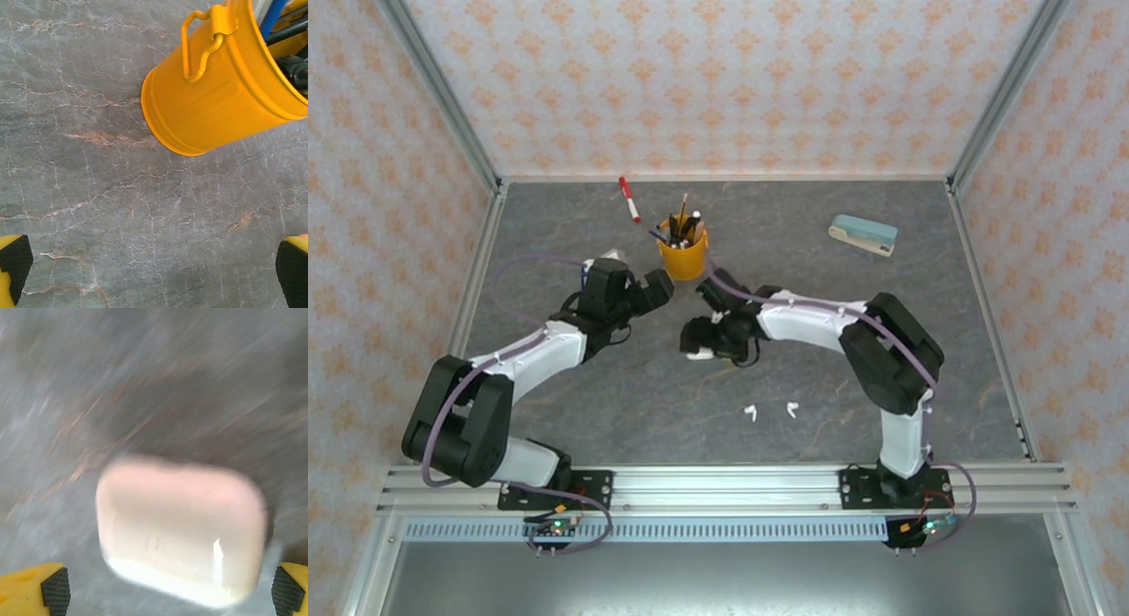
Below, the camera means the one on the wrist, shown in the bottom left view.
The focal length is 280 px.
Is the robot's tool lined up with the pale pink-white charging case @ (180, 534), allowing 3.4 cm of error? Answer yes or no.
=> yes
